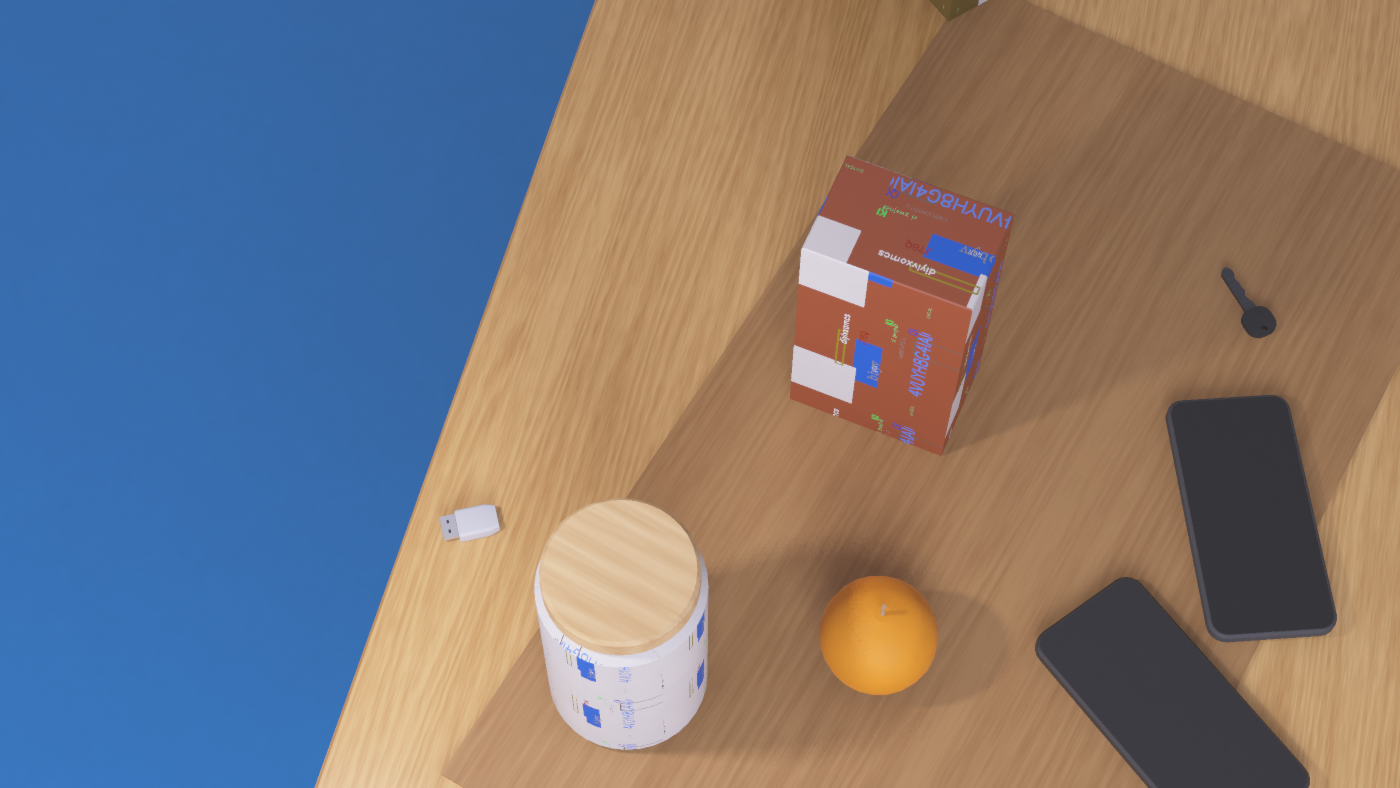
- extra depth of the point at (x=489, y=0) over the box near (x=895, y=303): 4.1 ft.
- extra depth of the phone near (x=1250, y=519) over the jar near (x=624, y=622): 0.6 ft.
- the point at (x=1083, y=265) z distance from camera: 4.4 ft.
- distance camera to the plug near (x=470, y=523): 4.1 ft.
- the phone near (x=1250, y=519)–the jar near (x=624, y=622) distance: 1.3 ft.
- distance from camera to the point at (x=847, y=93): 4.6 ft.
